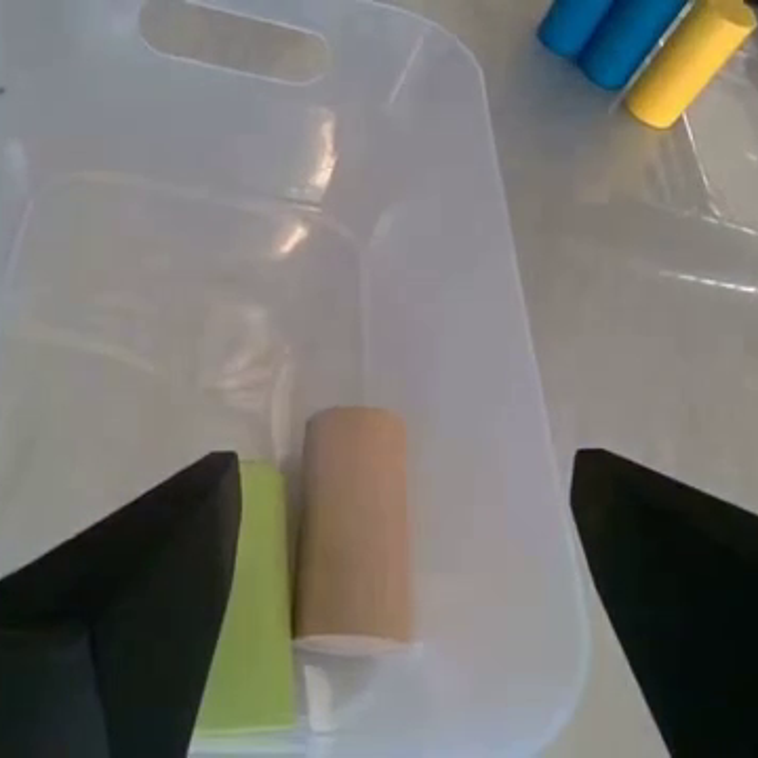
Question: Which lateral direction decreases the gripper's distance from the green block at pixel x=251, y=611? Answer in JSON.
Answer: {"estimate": "left"}

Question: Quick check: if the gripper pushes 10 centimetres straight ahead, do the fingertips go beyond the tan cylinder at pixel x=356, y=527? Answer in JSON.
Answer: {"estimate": true}

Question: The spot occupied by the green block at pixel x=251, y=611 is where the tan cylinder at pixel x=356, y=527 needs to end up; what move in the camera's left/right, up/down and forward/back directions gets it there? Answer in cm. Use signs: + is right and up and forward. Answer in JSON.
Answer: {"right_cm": -2.4, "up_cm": -1.5, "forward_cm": -1.8}

